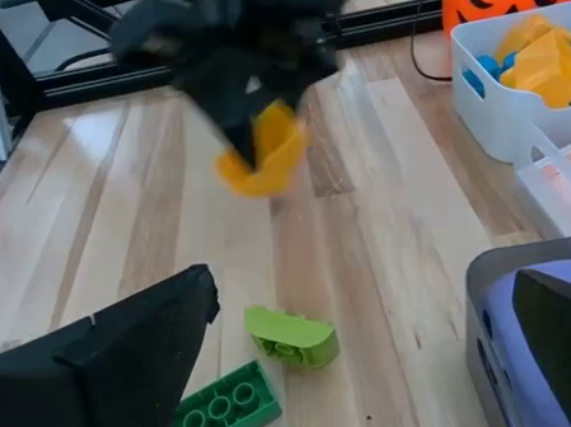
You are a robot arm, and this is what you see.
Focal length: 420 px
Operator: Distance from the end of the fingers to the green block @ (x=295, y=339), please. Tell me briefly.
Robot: The green block @ (x=295, y=339) sits 16.7 cm from the gripper's fingertips.
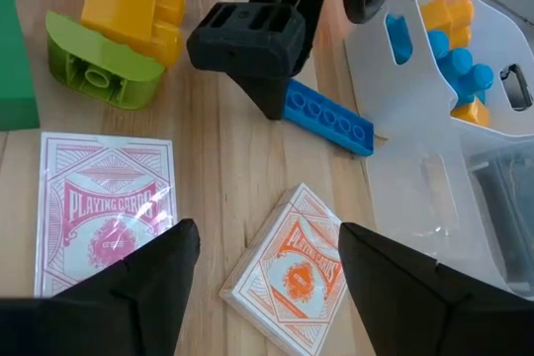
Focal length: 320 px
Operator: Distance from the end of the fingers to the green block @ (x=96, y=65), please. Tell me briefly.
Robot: The green block @ (x=96, y=65) sits 13.0 cm from the gripper's fingertips.
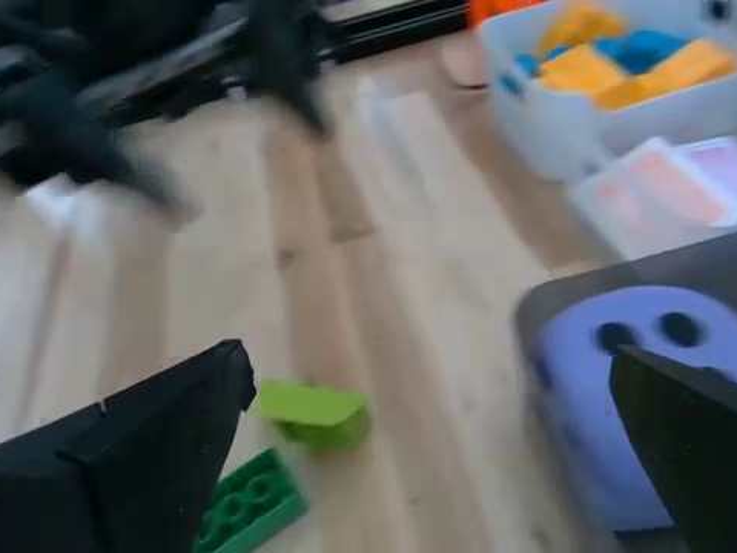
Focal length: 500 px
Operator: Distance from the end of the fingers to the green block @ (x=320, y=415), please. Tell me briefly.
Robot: The green block @ (x=320, y=415) sits 16.5 cm from the gripper's fingertips.
